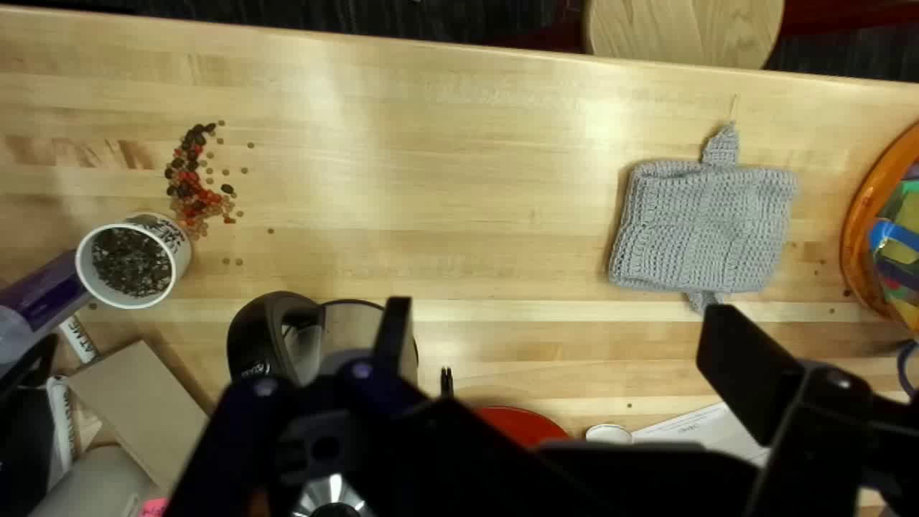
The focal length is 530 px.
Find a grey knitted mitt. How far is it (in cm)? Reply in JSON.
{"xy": [704, 226], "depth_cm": 57.9}
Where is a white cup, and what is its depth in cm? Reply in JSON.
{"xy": [177, 244], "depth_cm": 49.9}
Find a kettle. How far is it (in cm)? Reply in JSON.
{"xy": [352, 323], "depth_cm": 52.8}
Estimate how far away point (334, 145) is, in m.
0.51
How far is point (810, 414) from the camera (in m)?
0.10
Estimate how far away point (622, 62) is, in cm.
52.5
